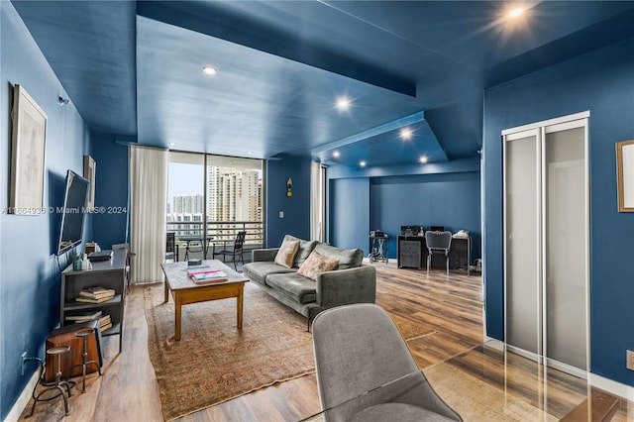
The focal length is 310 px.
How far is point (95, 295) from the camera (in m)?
2.79
